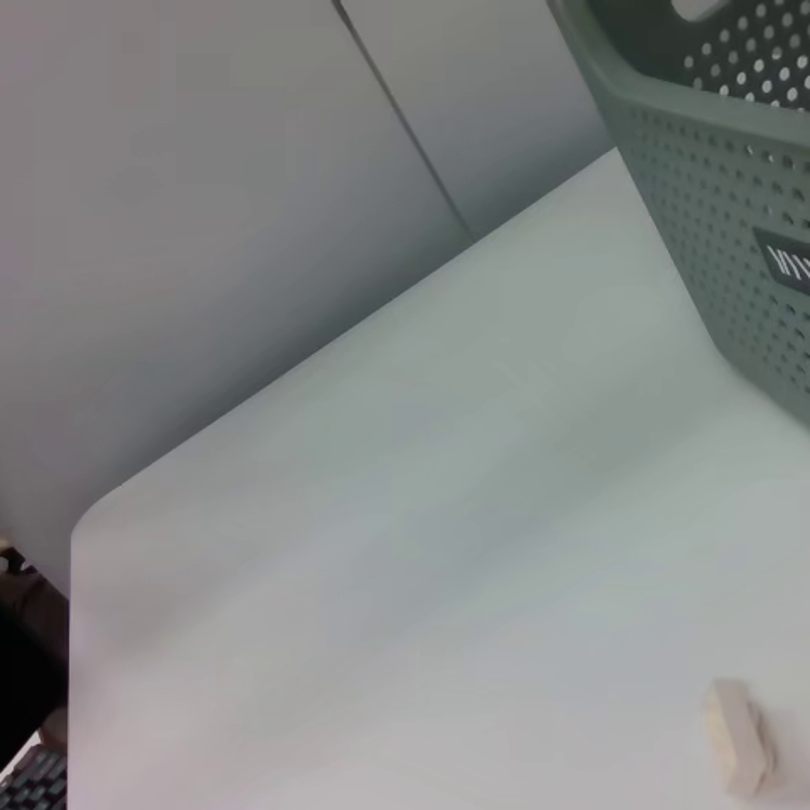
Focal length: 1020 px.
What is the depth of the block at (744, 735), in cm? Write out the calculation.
True span: about 1.6 cm
Endpoints: (713, 746), (763, 729)
Span in the image = sqrt((763 - 713)^2 + (746 - 729)^2) = 53 px
Distance = focal length * true span / span in the image = 1020 * 1.6 / 53 = 30.8 cm
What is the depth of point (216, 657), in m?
0.495
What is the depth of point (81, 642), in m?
0.569
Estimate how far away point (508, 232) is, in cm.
71.7
